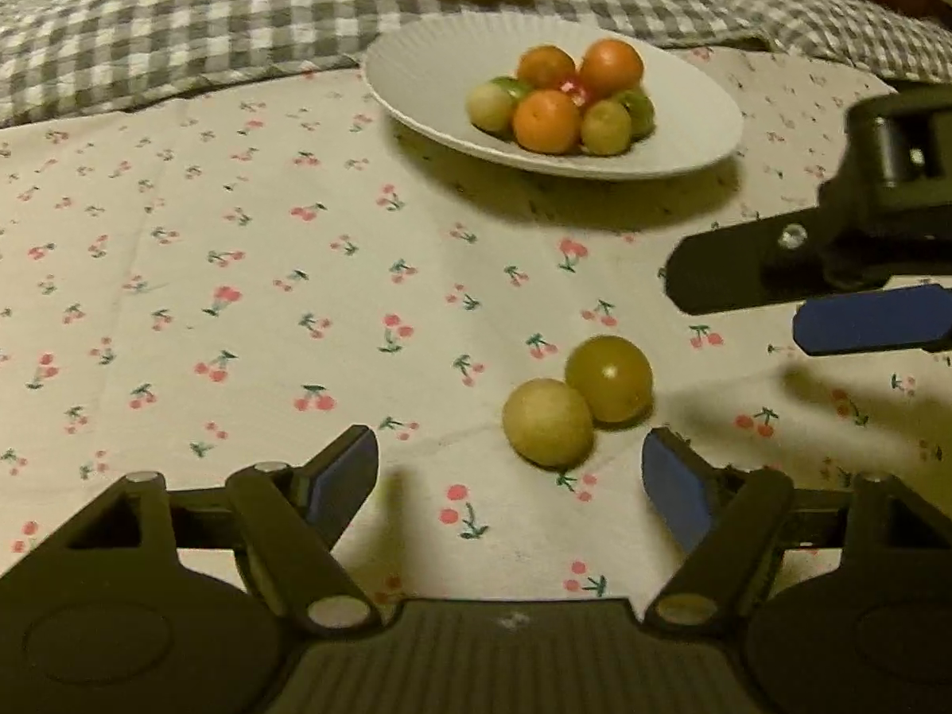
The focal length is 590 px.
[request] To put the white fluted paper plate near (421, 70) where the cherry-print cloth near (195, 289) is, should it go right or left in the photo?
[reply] left
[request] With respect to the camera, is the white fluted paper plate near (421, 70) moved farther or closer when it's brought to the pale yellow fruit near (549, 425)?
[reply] closer
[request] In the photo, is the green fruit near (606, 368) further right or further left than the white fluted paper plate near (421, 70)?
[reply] right
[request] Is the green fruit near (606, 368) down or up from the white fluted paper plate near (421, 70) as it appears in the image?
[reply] down
